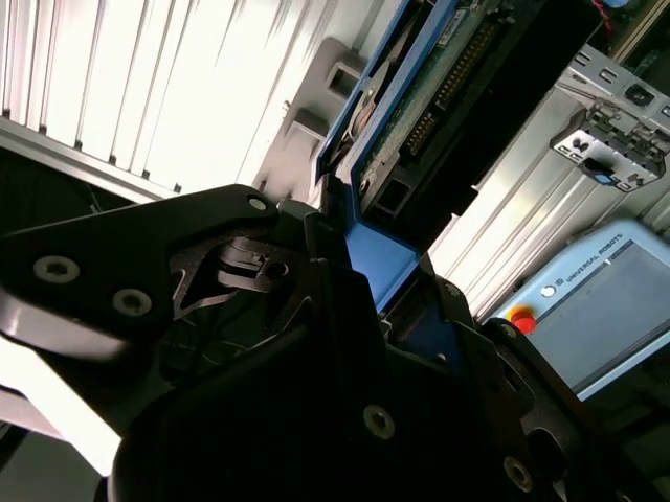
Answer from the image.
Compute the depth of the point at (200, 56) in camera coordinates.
42.5 centimetres.
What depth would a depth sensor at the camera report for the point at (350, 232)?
12.8 centimetres.
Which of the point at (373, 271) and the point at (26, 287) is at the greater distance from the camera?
The point at (373, 271).
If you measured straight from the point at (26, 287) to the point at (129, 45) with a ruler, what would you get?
44.9 centimetres.
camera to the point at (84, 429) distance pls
6.5 centimetres.
